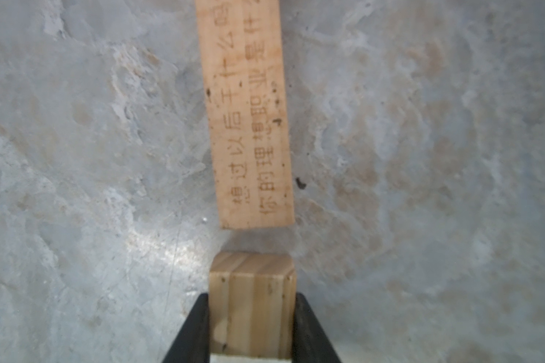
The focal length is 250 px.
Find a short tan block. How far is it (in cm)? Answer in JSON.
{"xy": [251, 280], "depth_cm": 8.3}
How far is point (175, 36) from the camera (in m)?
0.089
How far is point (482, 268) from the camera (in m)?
0.090
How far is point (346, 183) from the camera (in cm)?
9.0
